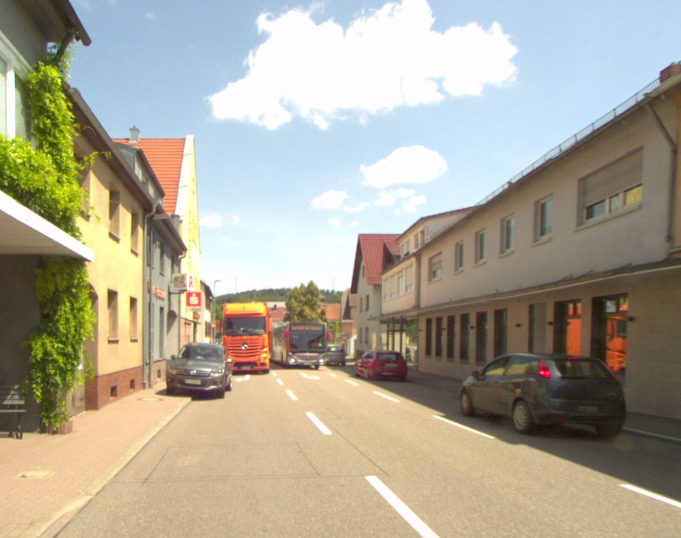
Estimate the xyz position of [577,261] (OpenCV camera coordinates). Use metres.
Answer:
(6.11, -0.05, 15.83)

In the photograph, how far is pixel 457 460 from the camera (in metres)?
7.68

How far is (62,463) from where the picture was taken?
6588 millimetres

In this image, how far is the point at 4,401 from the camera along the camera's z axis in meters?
7.54

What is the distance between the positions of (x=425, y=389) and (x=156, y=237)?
1194 centimetres

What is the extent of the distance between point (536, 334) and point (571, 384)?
30.7 feet

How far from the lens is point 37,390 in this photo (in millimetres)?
7763

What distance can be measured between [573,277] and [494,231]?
19.8ft

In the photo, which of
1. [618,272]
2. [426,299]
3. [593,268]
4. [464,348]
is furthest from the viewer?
[426,299]

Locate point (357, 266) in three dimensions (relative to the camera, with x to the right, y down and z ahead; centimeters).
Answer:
(112, 1, 5389)

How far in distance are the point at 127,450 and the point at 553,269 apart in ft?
44.4

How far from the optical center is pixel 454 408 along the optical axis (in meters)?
15.2

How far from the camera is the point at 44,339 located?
8.07 meters

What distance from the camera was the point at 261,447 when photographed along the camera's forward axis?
8.39 metres

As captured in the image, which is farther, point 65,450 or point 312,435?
point 312,435

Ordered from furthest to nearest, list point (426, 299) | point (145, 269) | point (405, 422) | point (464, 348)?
point (426, 299) > point (464, 348) > point (145, 269) > point (405, 422)

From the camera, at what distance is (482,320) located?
2273cm

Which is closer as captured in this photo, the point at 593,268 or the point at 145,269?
the point at 593,268

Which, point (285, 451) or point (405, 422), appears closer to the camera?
point (285, 451)

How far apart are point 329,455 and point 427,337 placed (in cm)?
2266

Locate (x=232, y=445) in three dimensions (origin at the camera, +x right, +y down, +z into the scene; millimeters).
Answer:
(-1840, 2974, 8486)

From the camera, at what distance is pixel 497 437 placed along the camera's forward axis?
33.3 ft

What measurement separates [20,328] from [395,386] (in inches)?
664
